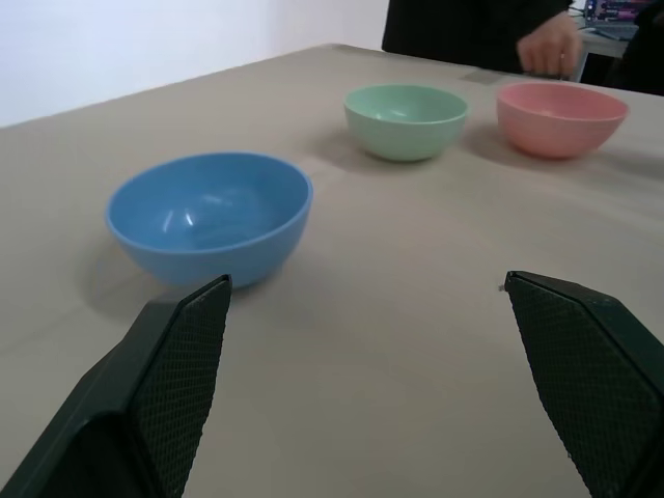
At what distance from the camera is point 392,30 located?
0.883 m

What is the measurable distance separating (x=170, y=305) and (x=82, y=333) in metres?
0.216

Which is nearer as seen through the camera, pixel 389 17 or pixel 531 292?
pixel 531 292

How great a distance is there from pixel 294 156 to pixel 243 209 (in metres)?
0.142

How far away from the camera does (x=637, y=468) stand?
0.061 metres

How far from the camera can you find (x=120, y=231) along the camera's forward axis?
0.255m

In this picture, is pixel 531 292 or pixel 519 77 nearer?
pixel 531 292

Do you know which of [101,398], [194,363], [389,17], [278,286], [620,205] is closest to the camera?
[101,398]

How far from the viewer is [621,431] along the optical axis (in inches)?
2.50

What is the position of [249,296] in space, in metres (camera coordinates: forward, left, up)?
(0.273, 0.055, -0.030)

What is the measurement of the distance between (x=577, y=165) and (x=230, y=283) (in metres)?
0.451

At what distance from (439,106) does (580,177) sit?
16.4cm

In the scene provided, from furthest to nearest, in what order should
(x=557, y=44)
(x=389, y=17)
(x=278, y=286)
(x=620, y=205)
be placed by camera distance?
(x=389, y=17) > (x=557, y=44) > (x=620, y=205) > (x=278, y=286)

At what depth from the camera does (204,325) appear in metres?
0.084

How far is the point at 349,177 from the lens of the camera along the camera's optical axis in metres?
0.408

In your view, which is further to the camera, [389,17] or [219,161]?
[389,17]

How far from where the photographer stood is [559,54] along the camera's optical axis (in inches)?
26.25

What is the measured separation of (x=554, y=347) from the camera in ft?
0.270

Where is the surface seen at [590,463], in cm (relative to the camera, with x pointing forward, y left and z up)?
(7.1, -4.5, -3.7)

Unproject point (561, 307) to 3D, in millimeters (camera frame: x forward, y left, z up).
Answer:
(80, -45, -11)

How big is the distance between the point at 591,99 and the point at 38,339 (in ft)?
1.835

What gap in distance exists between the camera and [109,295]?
274mm

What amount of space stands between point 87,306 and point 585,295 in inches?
11.10
